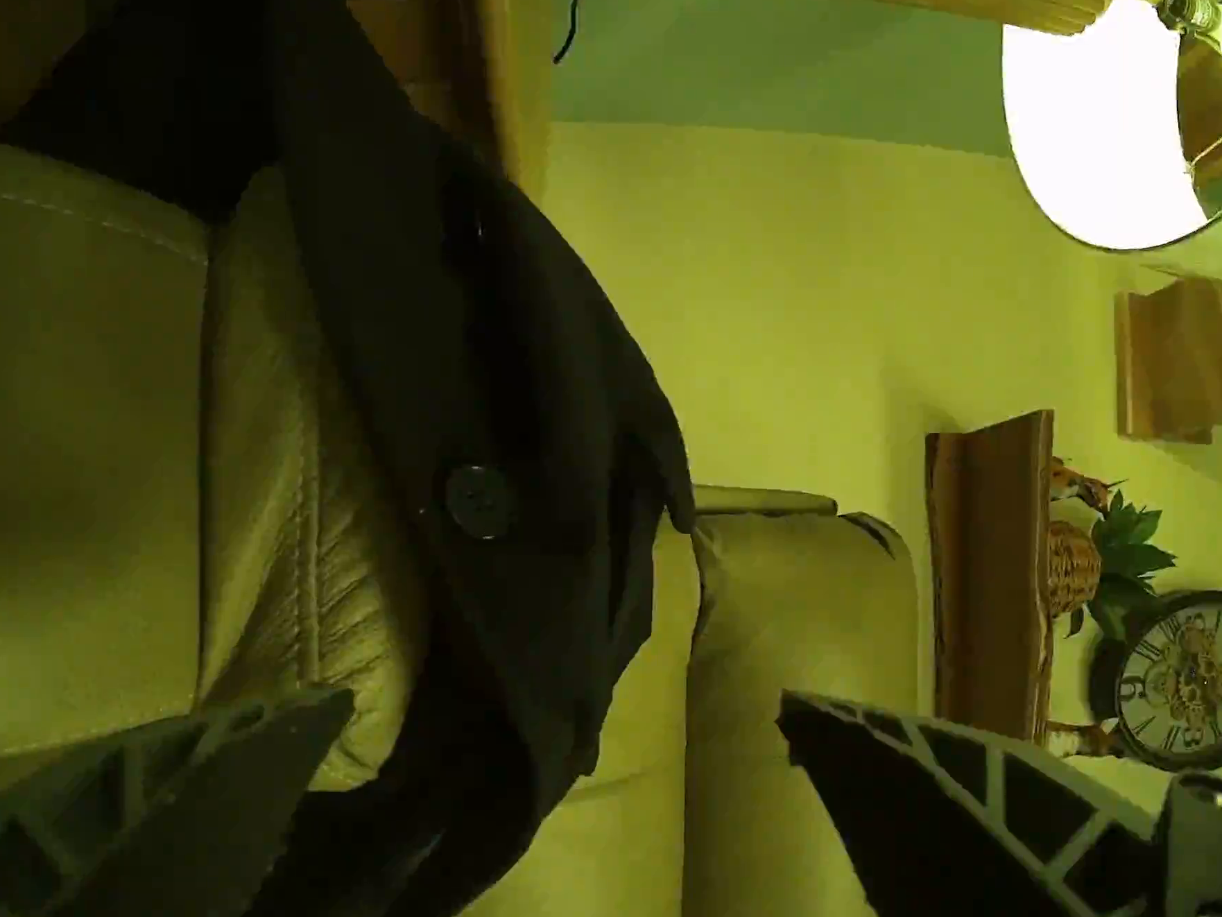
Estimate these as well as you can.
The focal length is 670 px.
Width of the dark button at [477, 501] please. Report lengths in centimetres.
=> 2 centimetres.
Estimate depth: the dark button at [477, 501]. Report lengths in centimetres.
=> 18 centimetres.
